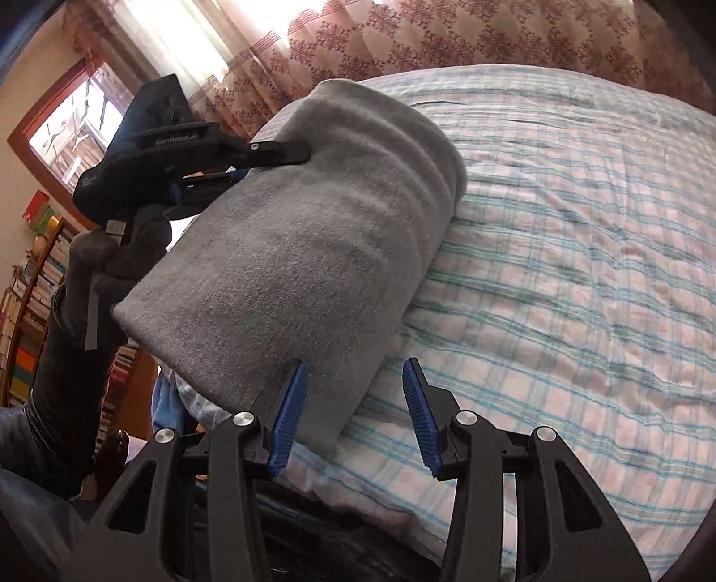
Checking: how far is the soft grey knit pants at x=296, y=251 from my camera right now? [cm] Return JSON.
Answer: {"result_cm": 13.8}
28 centimetres — is the spot at pixel x=309, y=132 closer than that to the camera? Return JSON.
Answer: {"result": true}
Roughly how far is the spot at pixel x=498, y=303 from the soft grey knit pants at x=296, y=251 in the actual scene? [cm] Return JSON.
Answer: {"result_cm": 15.4}
